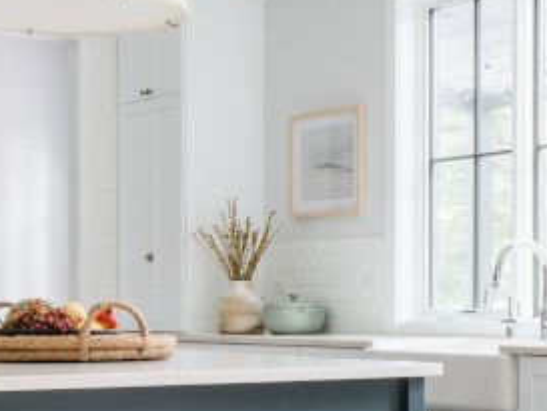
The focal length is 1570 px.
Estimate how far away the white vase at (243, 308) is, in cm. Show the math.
Opposite edges: (239, 280), (239, 336)
Physical size ≈ 26.5 cm
Size in pixels = 336 - 280 = 56 px
Distance = focal length · physical size / size in pixels = 1570 · 26.5 / 56 = 742.9 cm
